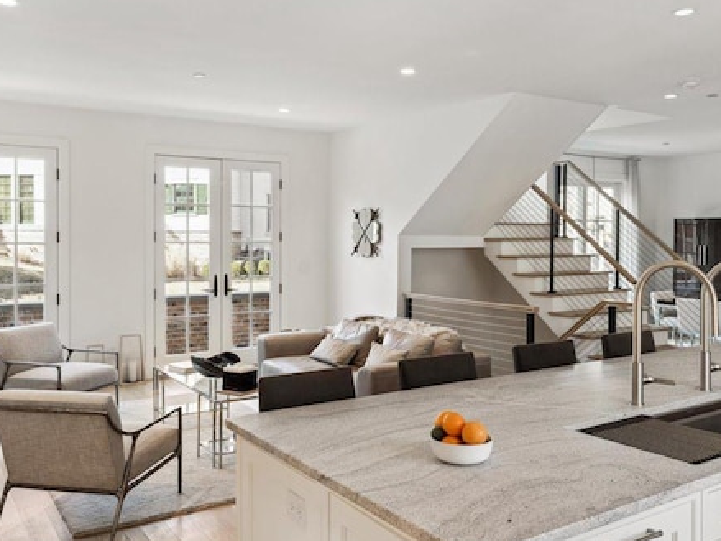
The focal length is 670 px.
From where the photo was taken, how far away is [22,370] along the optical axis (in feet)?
16.7

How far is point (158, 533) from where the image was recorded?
3.42m

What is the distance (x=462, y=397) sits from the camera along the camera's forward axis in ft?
8.33

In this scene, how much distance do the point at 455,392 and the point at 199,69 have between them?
331 cm

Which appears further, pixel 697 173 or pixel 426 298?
pixel 697 173

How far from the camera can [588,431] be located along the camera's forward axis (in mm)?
2168

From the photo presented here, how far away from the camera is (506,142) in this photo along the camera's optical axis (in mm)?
5954

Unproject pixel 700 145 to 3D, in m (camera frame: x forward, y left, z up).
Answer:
(9.07, -4.63, 1.70)

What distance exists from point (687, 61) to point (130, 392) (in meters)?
5.40

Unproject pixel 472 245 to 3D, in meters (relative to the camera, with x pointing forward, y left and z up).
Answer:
(7.34, -1.22, 0.27)

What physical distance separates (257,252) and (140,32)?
3745 mm

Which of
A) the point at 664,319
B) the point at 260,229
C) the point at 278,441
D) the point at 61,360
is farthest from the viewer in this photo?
the point at 664,319

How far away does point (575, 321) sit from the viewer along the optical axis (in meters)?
6.82

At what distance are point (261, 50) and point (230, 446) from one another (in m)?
2.65

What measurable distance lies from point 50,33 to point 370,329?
309cm

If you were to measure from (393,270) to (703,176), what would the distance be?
6.03 metres

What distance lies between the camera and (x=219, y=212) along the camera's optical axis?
285 inches

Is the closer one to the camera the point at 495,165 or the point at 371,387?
the point at 371,387

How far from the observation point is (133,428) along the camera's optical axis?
3.40 meters

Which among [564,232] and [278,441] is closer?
[278,441]

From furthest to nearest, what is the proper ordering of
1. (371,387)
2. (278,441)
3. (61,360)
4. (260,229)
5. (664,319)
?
(664,319)
(260,229)
(61,360)
(371,387)
(278,441)

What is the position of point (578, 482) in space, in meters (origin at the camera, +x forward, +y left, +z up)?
(1.67, -0.54, -0.52)

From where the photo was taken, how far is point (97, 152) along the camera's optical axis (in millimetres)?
6562
